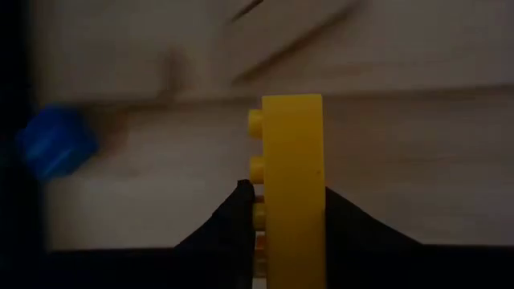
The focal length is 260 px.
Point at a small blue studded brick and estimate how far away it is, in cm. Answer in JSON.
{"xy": [58, 144], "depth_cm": 15.1}
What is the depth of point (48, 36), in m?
0.17
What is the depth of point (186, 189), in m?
0.15
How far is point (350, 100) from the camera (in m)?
0.13
